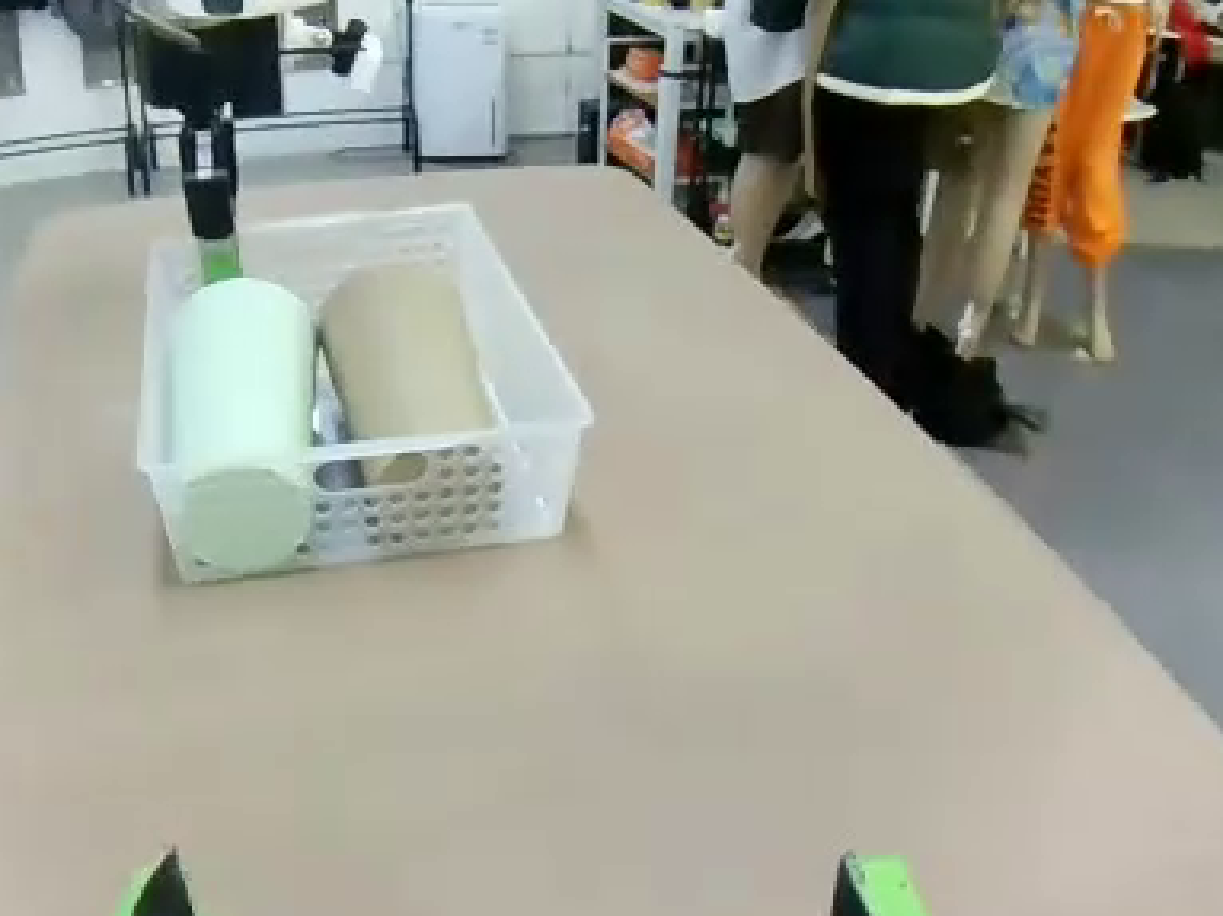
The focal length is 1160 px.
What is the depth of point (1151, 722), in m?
0.466
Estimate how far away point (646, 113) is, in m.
3.239
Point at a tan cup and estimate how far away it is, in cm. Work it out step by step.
Location: (394, 330)
Edges: (334, 376), (469, 336)
Span in the image = √((469 - 334)² + (376 - 336)²) = 141 px
Physical span ≈ 7.3 cm
Depth = focal length · physical span / span in the image = 1160 · 7.3 / 141 = 60.1 cm
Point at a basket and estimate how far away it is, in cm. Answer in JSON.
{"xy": [493, 483], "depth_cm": 55.2}
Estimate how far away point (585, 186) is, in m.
1.080
